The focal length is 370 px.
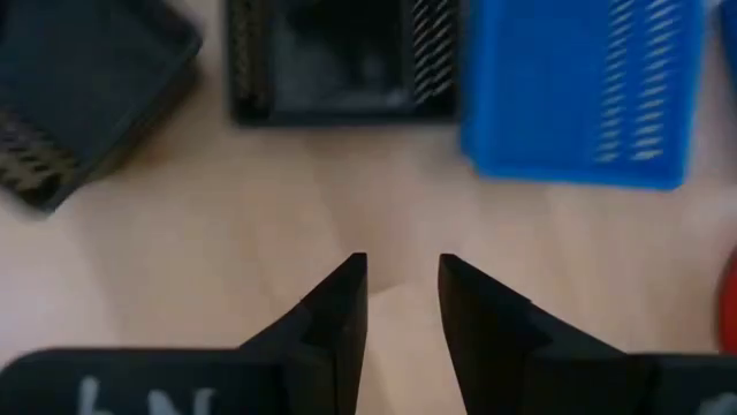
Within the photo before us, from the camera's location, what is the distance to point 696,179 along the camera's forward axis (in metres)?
0.26

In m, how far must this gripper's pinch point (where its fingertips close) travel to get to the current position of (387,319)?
0.14

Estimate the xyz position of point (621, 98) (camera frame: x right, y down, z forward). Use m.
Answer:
(0.168, -0.073, 0.245)

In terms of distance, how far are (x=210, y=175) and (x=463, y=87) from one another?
0.534 feet

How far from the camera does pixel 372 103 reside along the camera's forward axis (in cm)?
23.1

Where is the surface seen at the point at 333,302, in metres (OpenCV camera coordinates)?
(-0.007, 0.018, 0.073)

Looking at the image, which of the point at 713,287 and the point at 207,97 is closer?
the point at 207,97

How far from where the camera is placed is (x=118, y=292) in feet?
0.71

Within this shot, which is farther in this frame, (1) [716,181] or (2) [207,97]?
(1) [716,181]

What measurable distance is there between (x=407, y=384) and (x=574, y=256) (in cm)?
14.0

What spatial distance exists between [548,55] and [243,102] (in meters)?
0.20

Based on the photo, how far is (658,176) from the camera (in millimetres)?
211

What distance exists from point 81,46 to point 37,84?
32 millimetres

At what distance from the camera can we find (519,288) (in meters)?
0.25

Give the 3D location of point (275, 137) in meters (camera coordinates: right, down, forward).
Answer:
(-0.056, -0.043, 0.225)

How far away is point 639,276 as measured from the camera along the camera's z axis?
0.26m

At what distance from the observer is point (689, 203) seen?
264mm

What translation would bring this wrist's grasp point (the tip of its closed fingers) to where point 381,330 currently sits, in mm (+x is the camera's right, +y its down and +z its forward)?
(-2, 58, 128)

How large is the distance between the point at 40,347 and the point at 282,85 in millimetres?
207

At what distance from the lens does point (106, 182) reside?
215 mm

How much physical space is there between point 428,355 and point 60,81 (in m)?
0.27

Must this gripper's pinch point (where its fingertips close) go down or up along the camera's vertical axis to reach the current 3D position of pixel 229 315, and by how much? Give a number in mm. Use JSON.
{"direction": "down", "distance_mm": 46}

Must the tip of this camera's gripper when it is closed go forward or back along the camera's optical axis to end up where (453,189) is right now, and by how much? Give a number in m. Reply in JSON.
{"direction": "forward", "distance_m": 0.129}

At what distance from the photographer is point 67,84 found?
0.689 feet
